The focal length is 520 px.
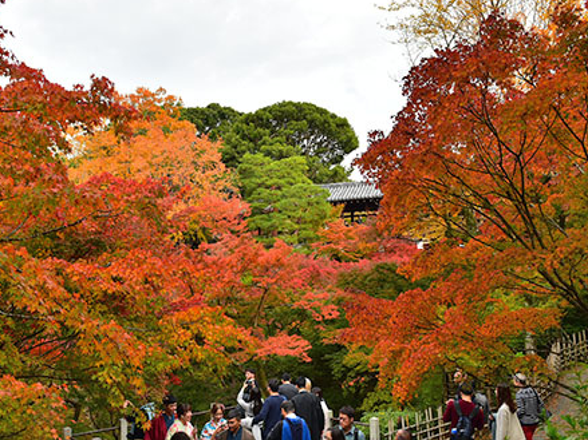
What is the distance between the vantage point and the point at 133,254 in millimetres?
5395

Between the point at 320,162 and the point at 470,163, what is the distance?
26.4m

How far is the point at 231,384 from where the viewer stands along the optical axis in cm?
1556

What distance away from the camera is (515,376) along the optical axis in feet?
24.9

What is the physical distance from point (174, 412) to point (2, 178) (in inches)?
168

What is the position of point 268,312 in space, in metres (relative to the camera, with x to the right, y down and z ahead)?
(-0.78, 2.81, 15.77)

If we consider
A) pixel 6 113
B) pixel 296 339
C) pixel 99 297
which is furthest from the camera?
pixel 296 339

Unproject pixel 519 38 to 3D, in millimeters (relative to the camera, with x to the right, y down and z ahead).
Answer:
(2317, -1875, 5638)

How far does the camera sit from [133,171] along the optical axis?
1849 cm

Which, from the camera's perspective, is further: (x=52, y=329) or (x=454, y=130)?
(x=454, y=130)

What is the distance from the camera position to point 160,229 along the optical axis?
5.77 meters

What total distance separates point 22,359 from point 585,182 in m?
6.40

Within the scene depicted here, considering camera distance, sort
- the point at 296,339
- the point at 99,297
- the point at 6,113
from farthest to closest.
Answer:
the point at 296,339, the point at 99,297, the point at 6,113

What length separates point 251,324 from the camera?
1512 cm

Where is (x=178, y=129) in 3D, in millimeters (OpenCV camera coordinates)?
(-4730, -3717, 21474)

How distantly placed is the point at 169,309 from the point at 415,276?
3.32 metres

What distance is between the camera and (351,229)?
663 inches

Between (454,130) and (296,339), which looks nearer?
(454,130)

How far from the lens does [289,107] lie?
33.4m

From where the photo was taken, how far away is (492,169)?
19.9 feet

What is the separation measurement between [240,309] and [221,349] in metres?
8.69

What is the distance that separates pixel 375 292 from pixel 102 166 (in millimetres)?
10667

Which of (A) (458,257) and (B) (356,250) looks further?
(B) (356,250)
